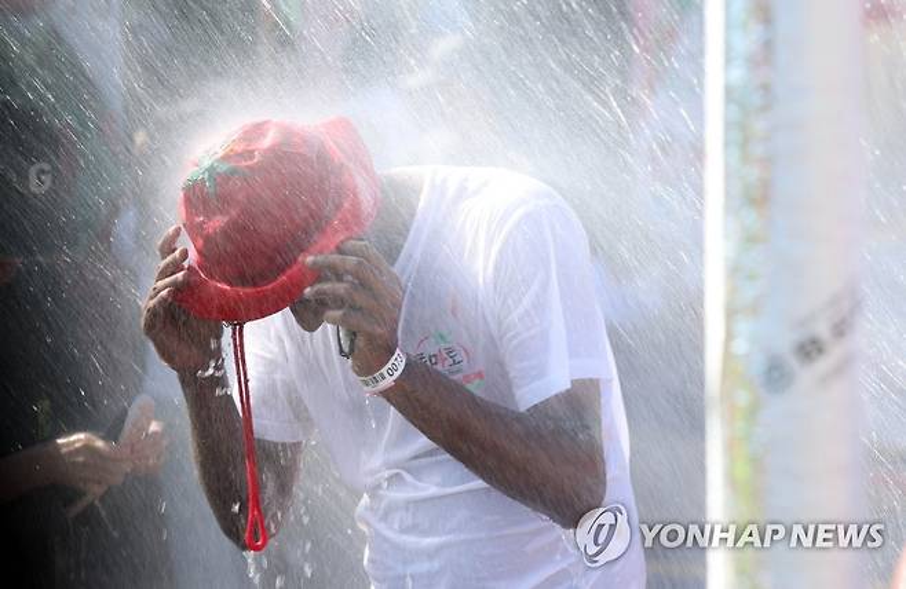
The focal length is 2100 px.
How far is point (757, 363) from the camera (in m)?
1.210
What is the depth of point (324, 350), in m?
2.332
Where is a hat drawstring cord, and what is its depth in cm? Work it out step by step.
Pixel: (248, 434)
Endpoints: (237, 324), (256, 549)
Span in the image = sqrt((256 - 237)**2 + (549 - 324)**2) = 226 px
Real span ~ 25.0 cm
Distance from the camera = focal length * real span / span in the image = 2100 * 25.0 / 226 = 232.3 cm
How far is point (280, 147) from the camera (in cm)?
226.1
